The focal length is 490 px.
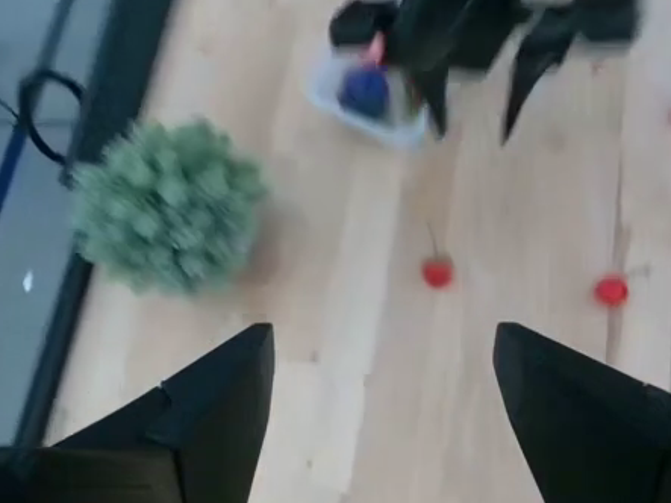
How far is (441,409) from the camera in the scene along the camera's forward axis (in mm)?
404

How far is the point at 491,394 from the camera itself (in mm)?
399

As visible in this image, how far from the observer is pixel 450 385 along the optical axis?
0.41m

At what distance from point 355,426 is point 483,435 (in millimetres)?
107

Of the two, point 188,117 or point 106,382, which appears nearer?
point 106,382

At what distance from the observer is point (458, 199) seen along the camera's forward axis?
45.0 cm

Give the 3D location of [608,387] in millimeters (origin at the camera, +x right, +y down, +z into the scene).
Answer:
(41, 20, 72)

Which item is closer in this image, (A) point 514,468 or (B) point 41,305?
(A) point 514,468

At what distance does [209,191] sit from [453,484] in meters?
0.30

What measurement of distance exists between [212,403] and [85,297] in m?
0.49

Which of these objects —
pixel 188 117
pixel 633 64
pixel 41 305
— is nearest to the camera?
pixel 633 64

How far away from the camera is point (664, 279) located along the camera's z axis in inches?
15.52

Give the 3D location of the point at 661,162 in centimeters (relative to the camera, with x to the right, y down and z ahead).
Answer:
(28.3, -7.7, 41.9)

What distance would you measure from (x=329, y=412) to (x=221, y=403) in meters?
0.37

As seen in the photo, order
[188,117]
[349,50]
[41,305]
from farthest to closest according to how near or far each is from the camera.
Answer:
[41,305]
[188,117]
[349,50]

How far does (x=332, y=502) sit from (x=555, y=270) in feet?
0.89

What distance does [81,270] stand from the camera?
49.6 cm

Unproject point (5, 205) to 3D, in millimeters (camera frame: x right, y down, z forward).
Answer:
(-1114, -155, 1661)

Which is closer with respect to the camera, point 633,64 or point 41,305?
point 633,64

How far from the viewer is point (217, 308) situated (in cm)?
47.1

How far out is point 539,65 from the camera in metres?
0.29

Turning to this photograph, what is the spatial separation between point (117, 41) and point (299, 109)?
0.824ft

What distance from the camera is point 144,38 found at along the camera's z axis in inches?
22.35
